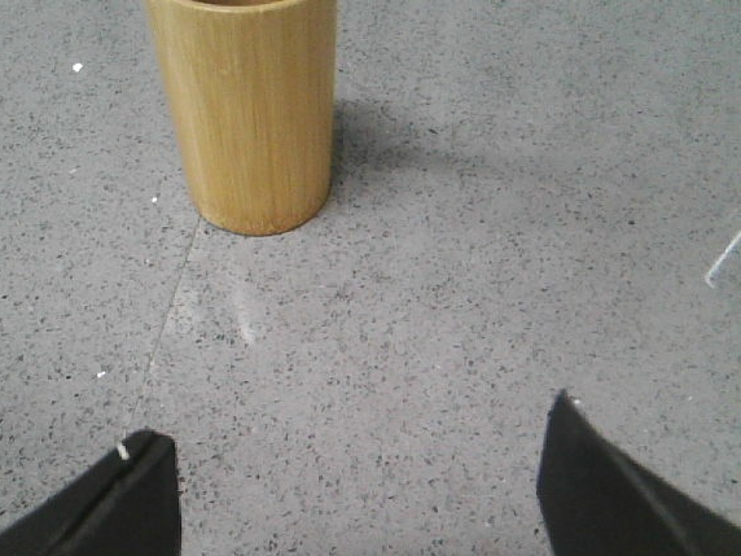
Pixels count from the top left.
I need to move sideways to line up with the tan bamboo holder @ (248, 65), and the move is 4.2 cm left.
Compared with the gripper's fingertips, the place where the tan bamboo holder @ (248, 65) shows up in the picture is higher.
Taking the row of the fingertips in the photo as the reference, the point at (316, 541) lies below it.
